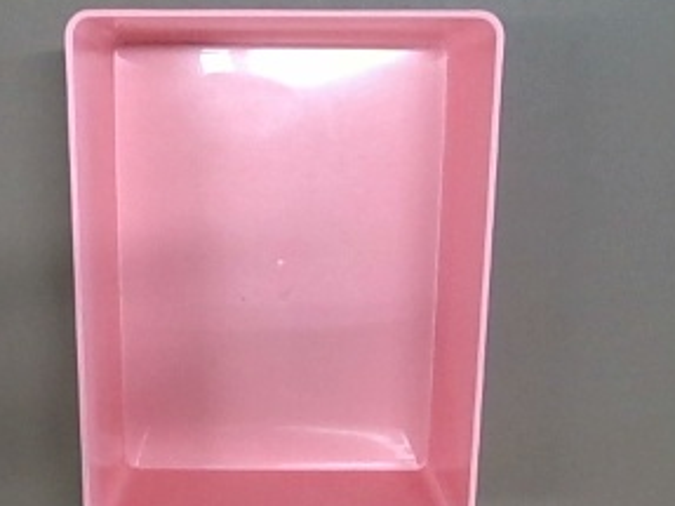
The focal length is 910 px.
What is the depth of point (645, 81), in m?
0.595
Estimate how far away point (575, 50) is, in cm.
59.1
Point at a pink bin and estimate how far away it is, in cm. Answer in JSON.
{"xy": [283, 172], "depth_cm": 61.5}
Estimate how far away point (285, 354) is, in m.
0.645
